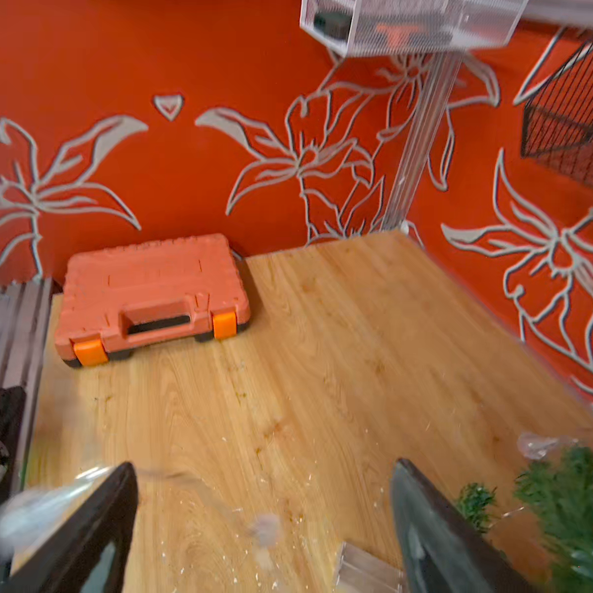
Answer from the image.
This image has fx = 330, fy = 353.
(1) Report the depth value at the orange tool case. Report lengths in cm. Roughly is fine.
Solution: 50 centimetres
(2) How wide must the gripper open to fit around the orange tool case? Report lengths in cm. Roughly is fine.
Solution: 26 centimetres
